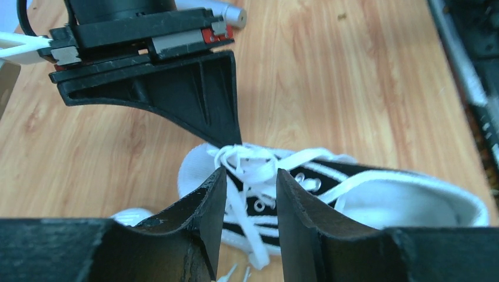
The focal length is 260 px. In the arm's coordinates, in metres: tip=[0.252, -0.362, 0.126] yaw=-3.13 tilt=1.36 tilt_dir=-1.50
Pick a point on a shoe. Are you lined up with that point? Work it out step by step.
Shoe: pixel (383, 197)
Spot straight below the gripper: (269, 196)
Offset right in the picture: about 0.087 m
Offset up in the picture: about 0.002 m
Picture right, in the arm's axes = (cos(yaw), sin(yaw)) = (cos(-3.13), sin(-3.13)) = (-1.000, -0.012)
Picture up, in the arm's axes = (-sin(yaw), cos(yaw)) = (0.012, -1.000)
Move = offset right * picture right + offset up * picture up = 0.087 * (-1.000, -0.012) + 0.002 * (0.012, -1.000) = (-0.087, -0.003) m
Target = tip + move = (0.252, -0.362) + (-0.087, -0.003) = (0.165, -0.365) m
Length of the move = sqrt((-0.087)^2 + (-0.003)^2) = 0.087 m
Lined up (within 0.02 m)? 0.087 >= 0.02, so no
